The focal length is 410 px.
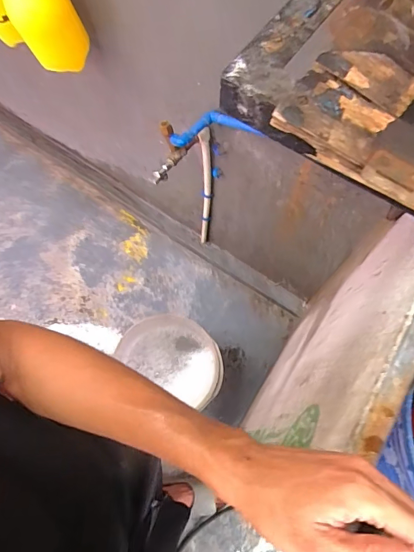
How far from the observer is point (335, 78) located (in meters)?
0.411

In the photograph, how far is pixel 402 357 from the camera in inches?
15.31

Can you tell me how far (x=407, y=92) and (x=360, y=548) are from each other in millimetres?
407

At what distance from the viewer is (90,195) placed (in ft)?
5.680

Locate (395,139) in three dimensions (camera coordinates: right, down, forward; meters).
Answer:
(0.180, -0.129, 0.384)

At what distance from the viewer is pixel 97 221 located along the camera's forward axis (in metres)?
1.695

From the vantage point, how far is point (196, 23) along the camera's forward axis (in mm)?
887

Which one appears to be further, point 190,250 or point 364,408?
point 190,250

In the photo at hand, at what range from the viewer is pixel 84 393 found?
35.3 centimetres

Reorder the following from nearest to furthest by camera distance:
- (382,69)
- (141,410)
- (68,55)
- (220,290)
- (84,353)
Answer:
(141,410)
(84,353)
(382,69)
(68,55)
(220,290)

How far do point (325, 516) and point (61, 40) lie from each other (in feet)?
3.335

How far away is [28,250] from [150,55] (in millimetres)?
987

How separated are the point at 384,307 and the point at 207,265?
1168mm

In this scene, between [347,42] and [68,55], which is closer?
[347,42]

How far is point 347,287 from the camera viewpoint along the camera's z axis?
2.700ft

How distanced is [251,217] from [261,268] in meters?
0.292

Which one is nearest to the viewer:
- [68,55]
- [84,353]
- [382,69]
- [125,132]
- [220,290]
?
[84,353]

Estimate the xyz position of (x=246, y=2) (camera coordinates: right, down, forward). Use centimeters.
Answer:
(7.9, -53.7, 80.6)

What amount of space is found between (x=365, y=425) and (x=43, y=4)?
96.7 centimetres

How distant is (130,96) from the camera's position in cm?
113.9

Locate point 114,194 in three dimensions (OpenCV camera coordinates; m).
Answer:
(-0.381, -0.335, 1.707)

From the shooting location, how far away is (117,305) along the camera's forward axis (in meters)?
1.535

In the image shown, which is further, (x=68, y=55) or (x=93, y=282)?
(x=93, y=282)
